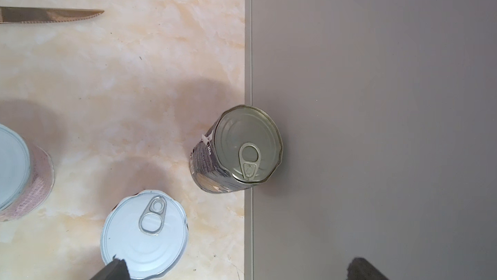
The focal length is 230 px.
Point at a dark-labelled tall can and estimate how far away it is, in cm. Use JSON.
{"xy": [238, 150], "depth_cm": 21.7}
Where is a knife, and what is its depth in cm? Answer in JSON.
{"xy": [6, 14], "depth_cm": 26.0}
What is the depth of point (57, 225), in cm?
23.4
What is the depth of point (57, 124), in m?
0.26
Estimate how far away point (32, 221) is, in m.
0.23
